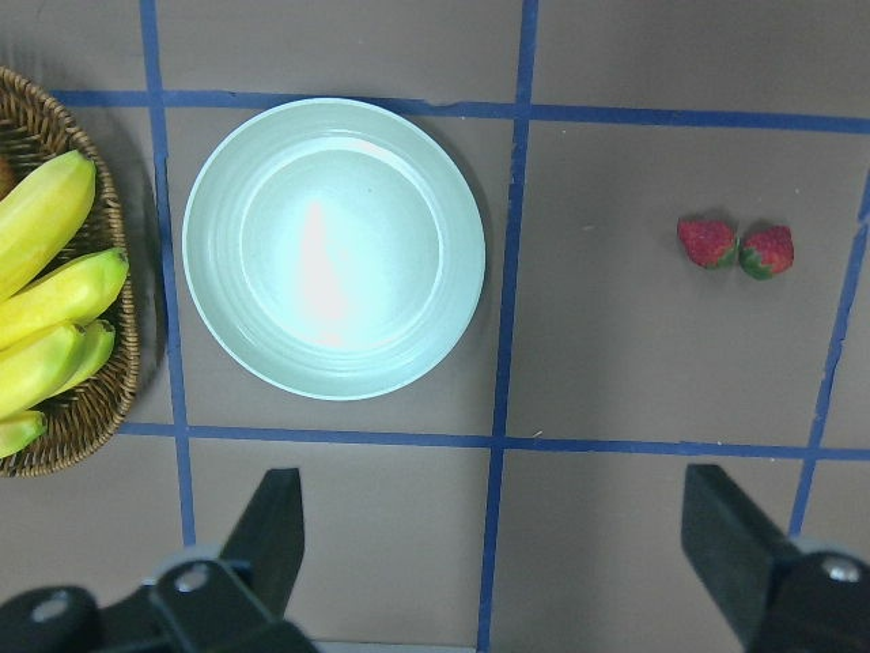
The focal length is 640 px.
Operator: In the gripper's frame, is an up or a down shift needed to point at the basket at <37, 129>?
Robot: It's up.
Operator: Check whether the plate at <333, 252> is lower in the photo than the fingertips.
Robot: No.
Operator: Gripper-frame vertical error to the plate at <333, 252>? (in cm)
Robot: It's 3.0 cm up.
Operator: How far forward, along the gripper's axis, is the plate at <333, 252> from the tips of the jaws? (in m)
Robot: 0.283 m forward.
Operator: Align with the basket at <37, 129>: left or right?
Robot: It's left for the basket at <37, 129>.
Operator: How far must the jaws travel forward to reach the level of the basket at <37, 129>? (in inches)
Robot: Estimated 10.5 in.
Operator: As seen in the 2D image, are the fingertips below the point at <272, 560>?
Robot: No.
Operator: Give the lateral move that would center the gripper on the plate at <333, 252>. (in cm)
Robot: Just about 9.4 cm left.
